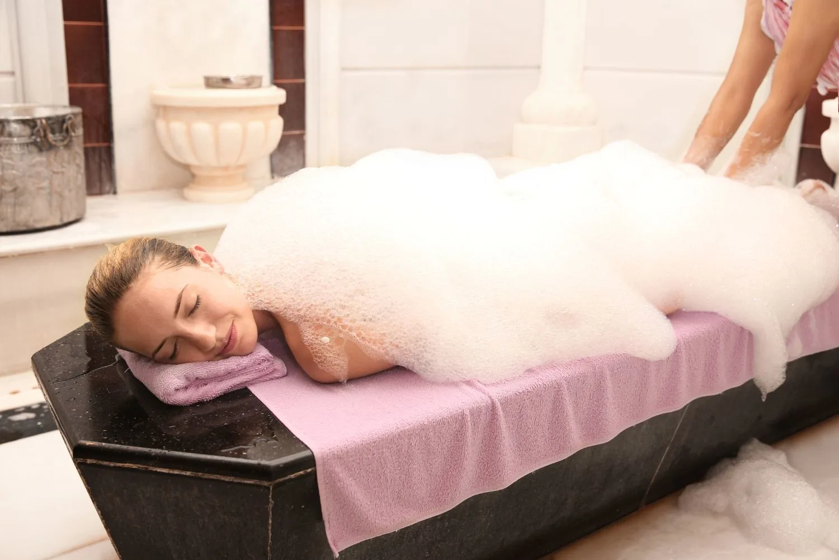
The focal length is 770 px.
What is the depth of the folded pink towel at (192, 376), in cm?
123.9
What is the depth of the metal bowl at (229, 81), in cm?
290.8
